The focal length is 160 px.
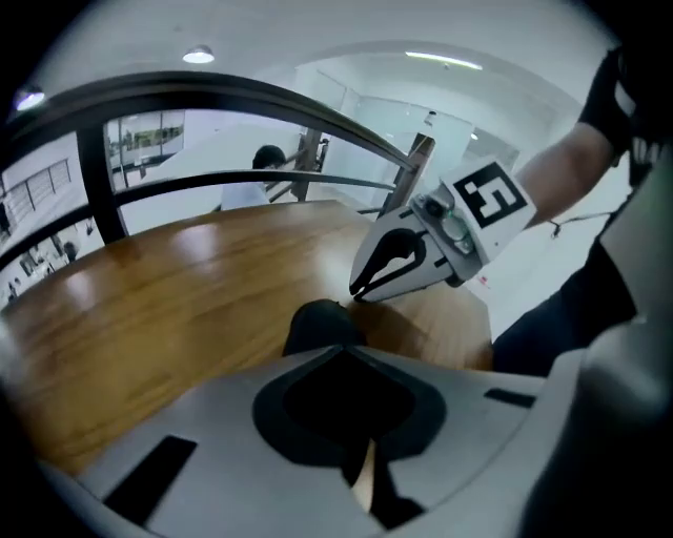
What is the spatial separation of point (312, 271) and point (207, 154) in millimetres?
1803

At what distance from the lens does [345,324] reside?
129mm

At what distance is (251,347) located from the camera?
0.13m

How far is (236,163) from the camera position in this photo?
1325 millimetres

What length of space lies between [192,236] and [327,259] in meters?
0.23

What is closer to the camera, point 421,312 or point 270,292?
point 270,292

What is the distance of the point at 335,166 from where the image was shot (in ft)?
11.16

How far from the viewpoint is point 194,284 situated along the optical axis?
0.511ft

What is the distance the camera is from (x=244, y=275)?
0.631 feet

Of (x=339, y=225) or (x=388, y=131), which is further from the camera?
(x=388, y=131)

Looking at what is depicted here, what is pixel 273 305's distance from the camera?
17.7 cm

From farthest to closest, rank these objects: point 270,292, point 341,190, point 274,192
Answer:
point 341,190, point 274,192, point 270,292

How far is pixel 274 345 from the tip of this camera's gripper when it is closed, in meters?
0.08

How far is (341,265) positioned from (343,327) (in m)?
0.15

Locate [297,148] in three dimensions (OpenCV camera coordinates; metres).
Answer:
(-0.564, -1.615, 1.797)

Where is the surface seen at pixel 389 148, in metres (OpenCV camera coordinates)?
(0.255, -0.607, 0.670)

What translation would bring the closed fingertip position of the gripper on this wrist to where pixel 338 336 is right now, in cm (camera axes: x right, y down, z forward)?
(-0.9, 0.1, 1.1)

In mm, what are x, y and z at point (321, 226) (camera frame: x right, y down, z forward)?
(-41, -97, 356)

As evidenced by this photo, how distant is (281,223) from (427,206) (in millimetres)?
275

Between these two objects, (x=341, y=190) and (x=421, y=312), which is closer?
(x=421, y=312)

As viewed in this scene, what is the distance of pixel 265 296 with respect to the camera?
0.596 ft

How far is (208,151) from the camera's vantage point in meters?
1.03

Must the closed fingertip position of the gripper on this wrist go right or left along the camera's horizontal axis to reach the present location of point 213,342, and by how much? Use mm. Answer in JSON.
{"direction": "left", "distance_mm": 131}

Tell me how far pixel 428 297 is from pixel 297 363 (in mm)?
280

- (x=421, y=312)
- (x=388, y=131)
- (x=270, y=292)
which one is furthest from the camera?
(x=388, y=131)

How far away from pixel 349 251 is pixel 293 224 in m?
0.13

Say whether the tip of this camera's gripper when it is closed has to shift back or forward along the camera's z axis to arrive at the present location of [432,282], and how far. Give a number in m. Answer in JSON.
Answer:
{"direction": "forward", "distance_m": 0.037}
